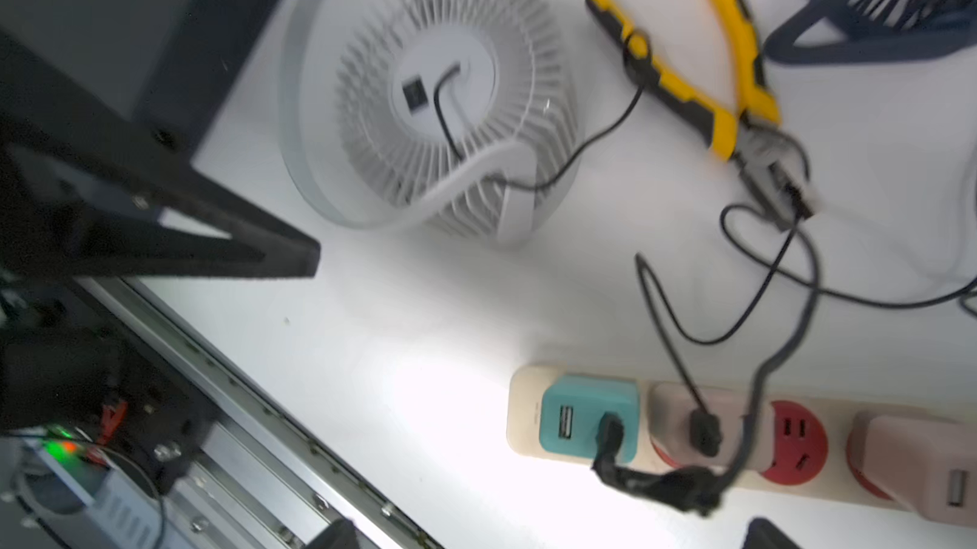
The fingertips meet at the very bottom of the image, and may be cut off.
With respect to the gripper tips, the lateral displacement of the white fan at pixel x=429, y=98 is 62 millimetres left.
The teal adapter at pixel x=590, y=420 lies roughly 74 millimetres from the fingertips.
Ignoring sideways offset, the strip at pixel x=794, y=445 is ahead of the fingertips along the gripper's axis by 83 millimetres.
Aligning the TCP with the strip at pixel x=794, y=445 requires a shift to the right.
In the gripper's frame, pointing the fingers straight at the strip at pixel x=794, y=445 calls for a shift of 115 millimetres right and 53 millimetres down.
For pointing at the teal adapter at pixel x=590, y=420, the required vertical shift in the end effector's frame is down.
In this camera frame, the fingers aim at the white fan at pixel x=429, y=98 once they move up.
